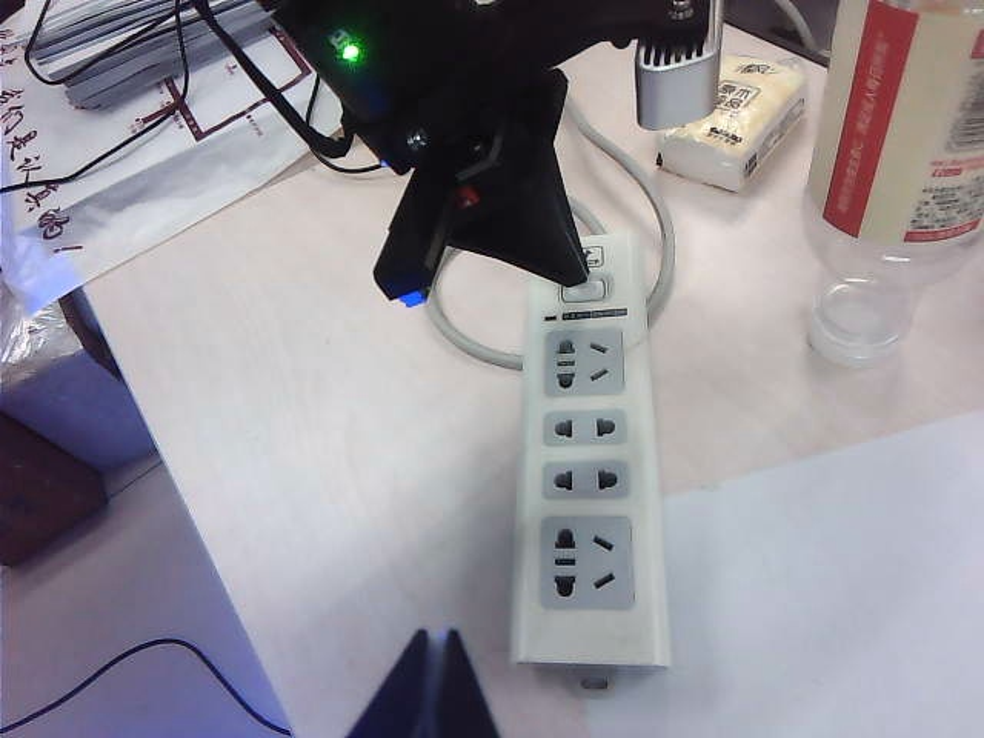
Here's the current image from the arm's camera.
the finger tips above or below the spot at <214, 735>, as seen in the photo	above
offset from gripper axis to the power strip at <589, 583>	right 4 centimetres and down 12 centimetres
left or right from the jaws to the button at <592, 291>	right
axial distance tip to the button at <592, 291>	23 centimetres
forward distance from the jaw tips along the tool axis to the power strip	12 centimetres
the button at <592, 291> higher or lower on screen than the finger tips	higher
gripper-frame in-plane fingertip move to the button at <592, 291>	right 5 centimetres and down 6 centimetres
